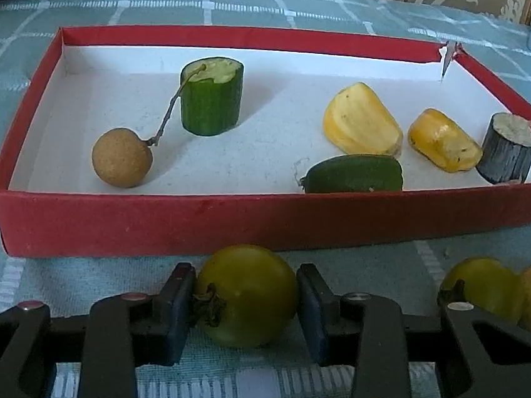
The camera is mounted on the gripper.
Query: From the camera's viewpoint, would 'go left of the cucumber stub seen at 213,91' be a good hint for finding the brown round fruit seen at 123,159?
Result: yes
Query: If a robot used the green tomato seen at 255,286's position as its estimate of where the brown round fruit seen at 123,159 is, which way would that estimate be off in the image, left or right?
Result: right
Query: Suppose you list the objects from nearest to farthest relative to the camera. Is the brown round fruit seen at 123,159 listed earlier than the green tomato seen at 255,286?
Result: no
Query: Suppose you list the objects from nearest to farthest relative to the camera. Is the green tomato seen at 255,286 listed later than the cucumber stub?
Result: no
